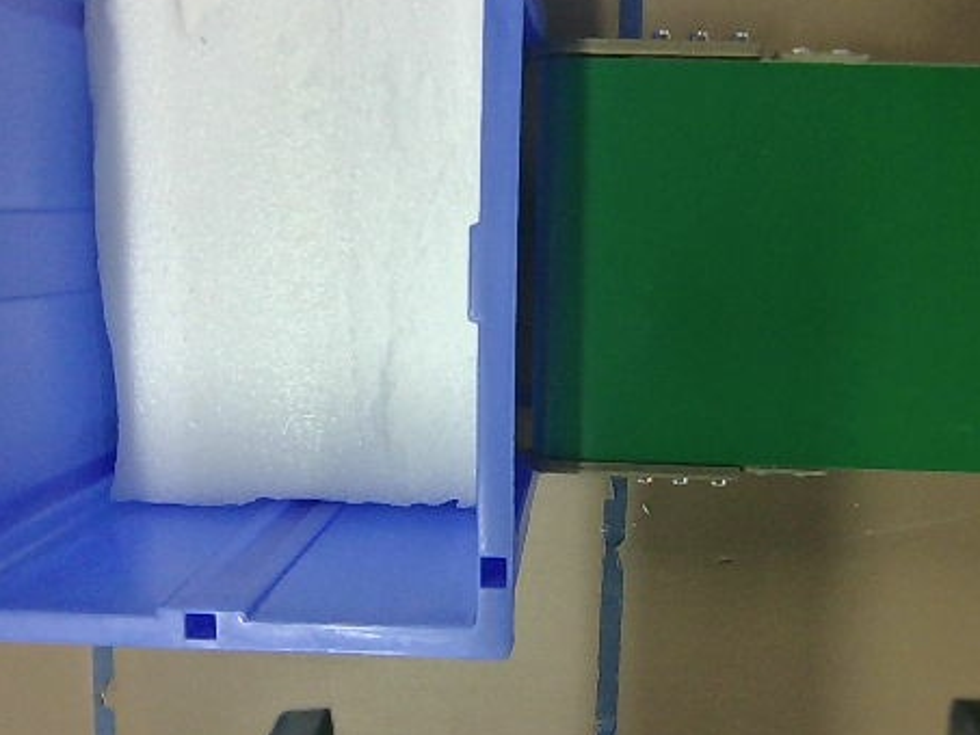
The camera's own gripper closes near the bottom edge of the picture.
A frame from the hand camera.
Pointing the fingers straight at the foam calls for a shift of 12 cm to the left and 17 cm up.
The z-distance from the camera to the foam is 39 cm.
